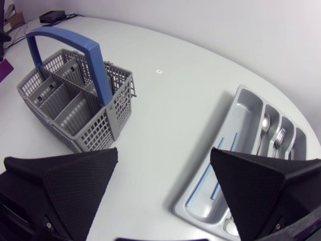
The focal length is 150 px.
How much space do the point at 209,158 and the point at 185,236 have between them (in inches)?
6.02

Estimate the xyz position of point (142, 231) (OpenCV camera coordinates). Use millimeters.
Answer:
(-32, 194, 212)

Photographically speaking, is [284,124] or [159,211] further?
[284,124]

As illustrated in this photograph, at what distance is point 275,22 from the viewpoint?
0.345 meters

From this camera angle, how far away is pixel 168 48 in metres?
0.528

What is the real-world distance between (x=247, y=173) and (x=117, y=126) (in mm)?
243

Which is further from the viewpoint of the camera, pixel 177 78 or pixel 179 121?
pixel 177 78

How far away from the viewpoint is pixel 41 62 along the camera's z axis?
248 mm

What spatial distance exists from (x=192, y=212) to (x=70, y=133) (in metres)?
0.257

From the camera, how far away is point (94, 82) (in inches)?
6.74

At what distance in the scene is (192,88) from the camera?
0.416 metres

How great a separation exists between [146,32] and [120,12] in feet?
0.721

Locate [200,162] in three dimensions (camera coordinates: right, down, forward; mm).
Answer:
(83, 87, 298)

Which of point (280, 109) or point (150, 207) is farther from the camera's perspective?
point (280, 109)

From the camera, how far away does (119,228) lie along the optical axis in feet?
0.690

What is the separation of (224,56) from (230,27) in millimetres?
132

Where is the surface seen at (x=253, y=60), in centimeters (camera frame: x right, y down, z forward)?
(38.5, -24.4, 50.7)

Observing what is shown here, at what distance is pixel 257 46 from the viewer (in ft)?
1.501

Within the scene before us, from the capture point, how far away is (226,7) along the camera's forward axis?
1.339ft

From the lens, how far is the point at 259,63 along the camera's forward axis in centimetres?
50.2

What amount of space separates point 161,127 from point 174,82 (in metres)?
0.156

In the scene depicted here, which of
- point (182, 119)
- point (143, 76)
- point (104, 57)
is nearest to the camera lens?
point (182, 119)

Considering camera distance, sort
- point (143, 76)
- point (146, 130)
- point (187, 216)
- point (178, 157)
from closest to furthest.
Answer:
point (187, 216), point (178, 157), point (146, 130), point (143, 76)
